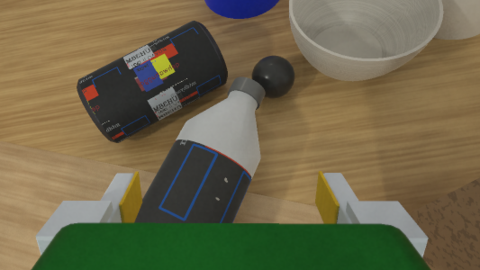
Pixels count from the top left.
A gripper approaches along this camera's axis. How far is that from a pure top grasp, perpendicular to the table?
~25°
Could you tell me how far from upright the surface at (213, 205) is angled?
~49°
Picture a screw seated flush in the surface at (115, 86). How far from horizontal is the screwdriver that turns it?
~72°
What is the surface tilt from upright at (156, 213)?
~74°
